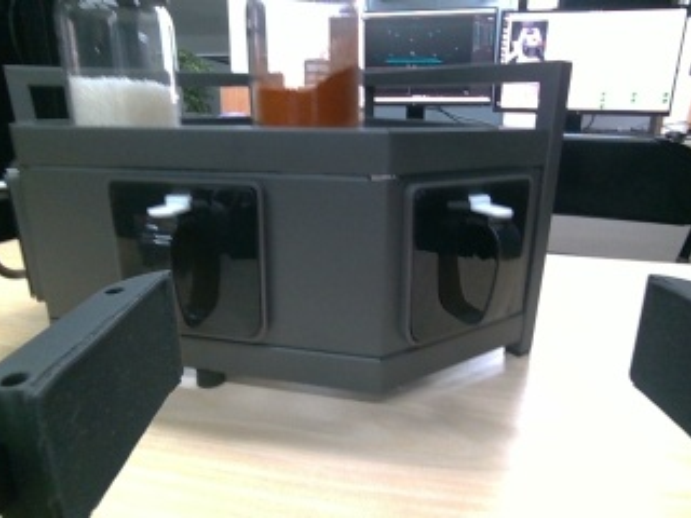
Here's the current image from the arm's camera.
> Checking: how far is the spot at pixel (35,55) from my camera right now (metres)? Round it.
The depth is 1.42 m.
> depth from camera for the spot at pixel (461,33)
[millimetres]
1818 mm or so.
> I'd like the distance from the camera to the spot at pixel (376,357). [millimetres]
It's 178 mm away.
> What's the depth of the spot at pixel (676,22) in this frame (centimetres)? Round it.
The depth is 154 cm.
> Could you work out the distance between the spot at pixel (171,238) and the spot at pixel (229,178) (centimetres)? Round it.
Roughly 3 cm.
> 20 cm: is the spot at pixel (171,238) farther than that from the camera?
no
